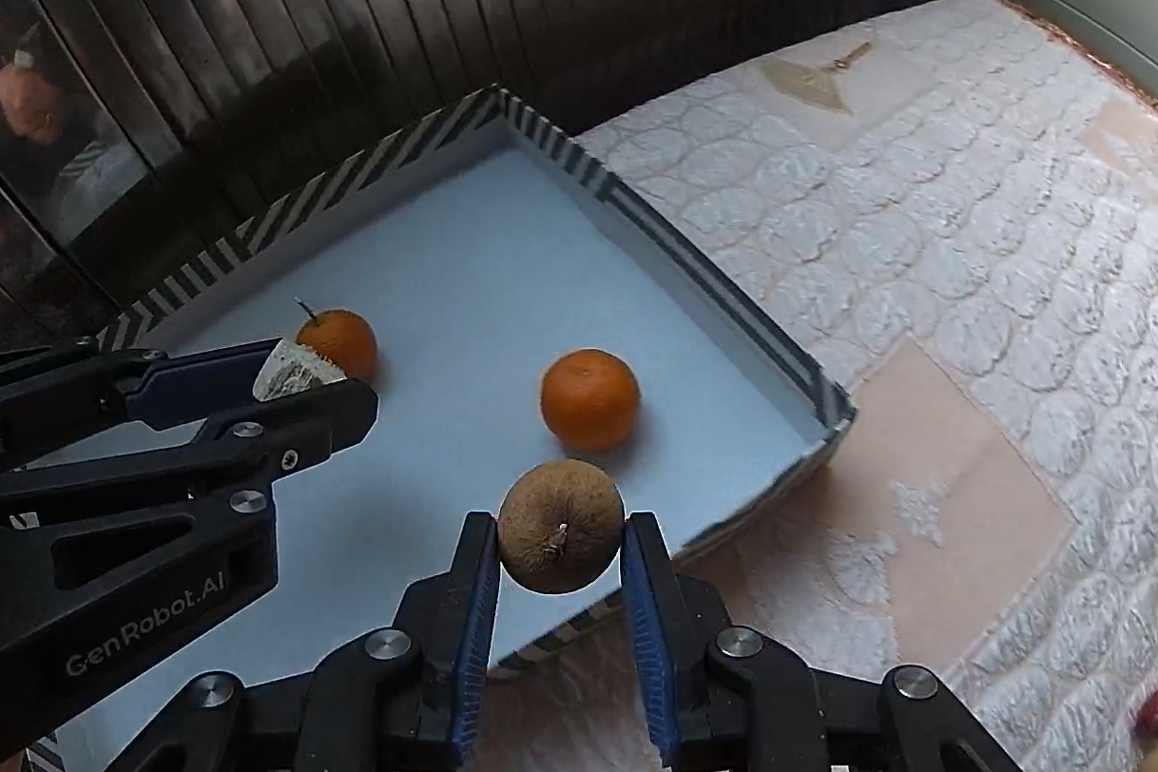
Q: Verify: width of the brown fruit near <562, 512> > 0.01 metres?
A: Yes.
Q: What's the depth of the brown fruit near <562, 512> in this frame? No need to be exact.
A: I'd estimate 4 inches.
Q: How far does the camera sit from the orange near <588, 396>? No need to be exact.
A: Looks like 7 inches.
